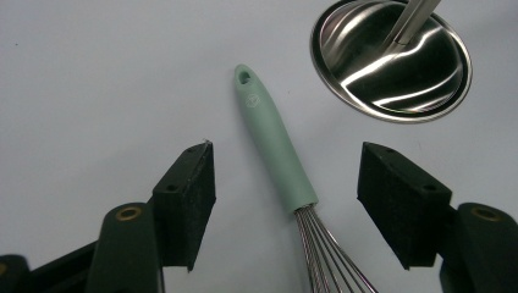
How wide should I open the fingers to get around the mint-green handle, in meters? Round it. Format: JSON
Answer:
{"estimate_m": 0.02}
